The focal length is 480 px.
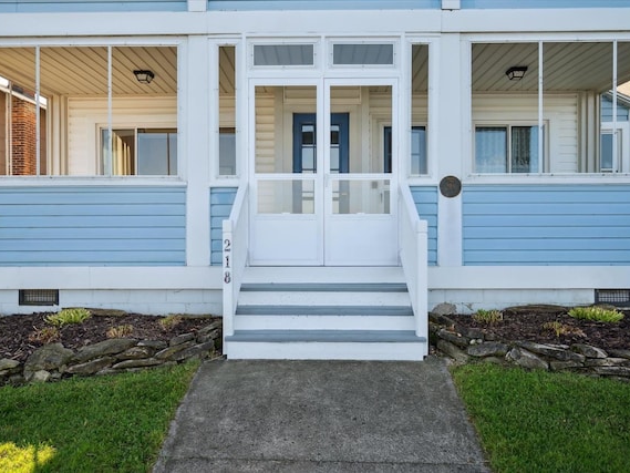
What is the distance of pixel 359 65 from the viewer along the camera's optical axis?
514 centimetres

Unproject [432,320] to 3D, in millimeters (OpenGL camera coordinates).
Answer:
(1164, -836, -4772)

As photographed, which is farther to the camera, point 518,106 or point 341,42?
point 518,106

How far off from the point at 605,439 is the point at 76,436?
3.27m

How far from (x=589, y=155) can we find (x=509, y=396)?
5479mm

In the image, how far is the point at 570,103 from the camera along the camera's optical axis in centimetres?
755

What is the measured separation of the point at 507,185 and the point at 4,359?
503cm

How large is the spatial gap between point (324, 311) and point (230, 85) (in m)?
3.76

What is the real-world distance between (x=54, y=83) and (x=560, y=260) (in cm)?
696

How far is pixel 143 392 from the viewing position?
11.5ft

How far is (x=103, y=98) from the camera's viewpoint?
23.8 ft

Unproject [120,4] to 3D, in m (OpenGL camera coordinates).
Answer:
(-2.10, 2.49, -5.12)

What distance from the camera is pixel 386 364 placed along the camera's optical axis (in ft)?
13.3

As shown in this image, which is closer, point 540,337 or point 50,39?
point 540,337

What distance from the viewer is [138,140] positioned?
750cm

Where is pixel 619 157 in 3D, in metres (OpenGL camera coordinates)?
(5.88, 1.52, -9.34)

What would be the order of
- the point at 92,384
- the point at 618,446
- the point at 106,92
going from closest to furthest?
the point at 618,446, the point at 92,384, the point at 106,92

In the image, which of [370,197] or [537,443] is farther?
[370,197]

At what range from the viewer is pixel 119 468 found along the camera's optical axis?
270cm

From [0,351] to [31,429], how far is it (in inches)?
55.5

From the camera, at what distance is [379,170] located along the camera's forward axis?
5837 millimetres

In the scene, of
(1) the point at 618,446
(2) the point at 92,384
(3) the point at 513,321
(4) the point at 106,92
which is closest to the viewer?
(1) the point at 618,446

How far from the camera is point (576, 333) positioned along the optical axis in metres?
4.30
